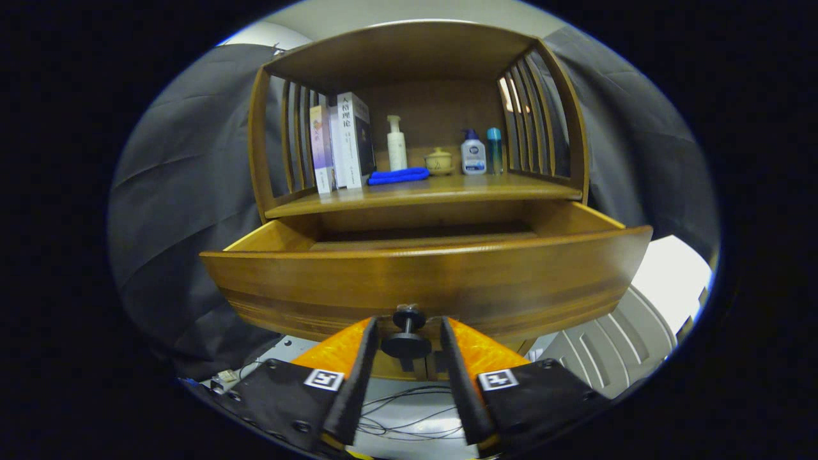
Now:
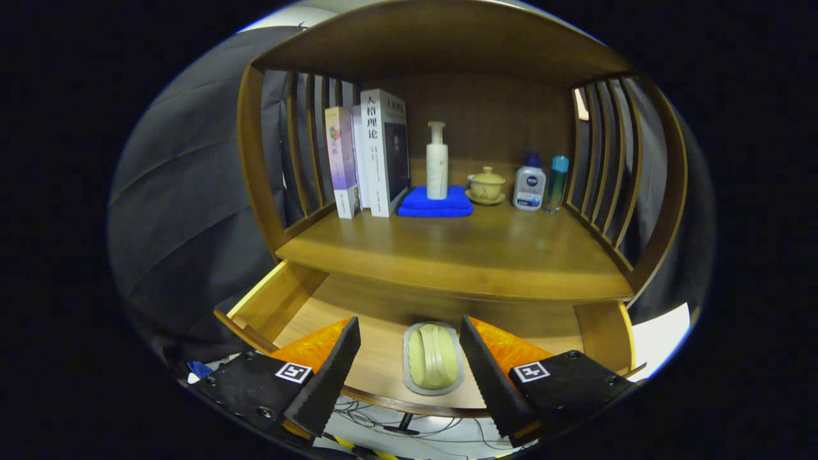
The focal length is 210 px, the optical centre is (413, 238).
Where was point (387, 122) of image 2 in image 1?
[357, 117]
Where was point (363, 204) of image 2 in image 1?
[338, 183]
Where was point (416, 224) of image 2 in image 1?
[385, 188]
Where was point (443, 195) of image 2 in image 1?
[404, 168]
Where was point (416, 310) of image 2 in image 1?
hidden
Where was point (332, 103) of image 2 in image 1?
[313, 106]
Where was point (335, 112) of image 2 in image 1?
[318, 109]
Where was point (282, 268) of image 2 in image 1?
[272, 223]
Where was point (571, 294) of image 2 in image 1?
[523, 193]
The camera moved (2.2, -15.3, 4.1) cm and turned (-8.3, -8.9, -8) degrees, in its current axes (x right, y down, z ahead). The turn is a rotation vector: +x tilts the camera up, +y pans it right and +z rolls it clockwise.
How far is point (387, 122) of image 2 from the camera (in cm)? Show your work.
In image 1: (357, 117)
Lens distortion: too large to triangulate
Depth by eye ≈ 30.8 cm
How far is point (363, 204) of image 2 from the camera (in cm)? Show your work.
In image 1: (338, 183)
Lens distortion: too large to triangulate
Depth by eye ≈ 40.4 cm
